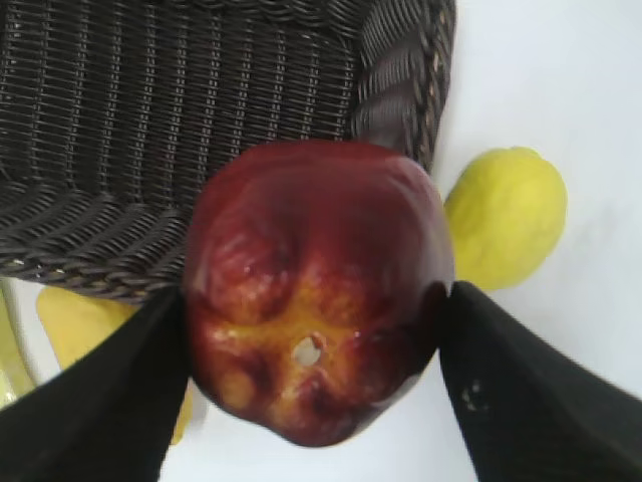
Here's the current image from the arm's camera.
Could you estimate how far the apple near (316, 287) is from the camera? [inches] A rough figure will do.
Approx. 4 inches.
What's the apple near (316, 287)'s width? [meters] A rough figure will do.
Approx. 0.06 meters.
